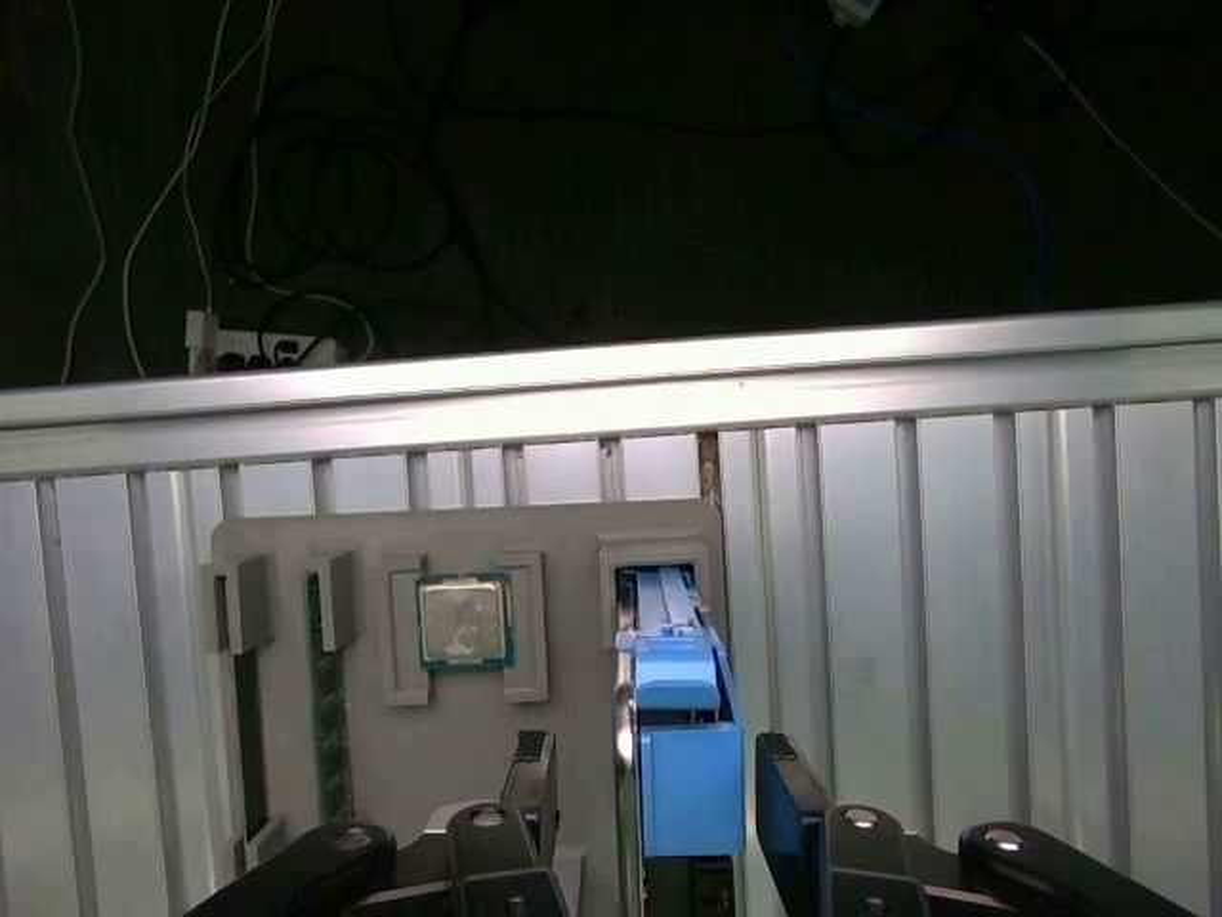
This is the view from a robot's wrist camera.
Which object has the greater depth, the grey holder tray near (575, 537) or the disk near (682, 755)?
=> the grey holder tray
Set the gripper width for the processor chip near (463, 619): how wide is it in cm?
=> 3.7 cm
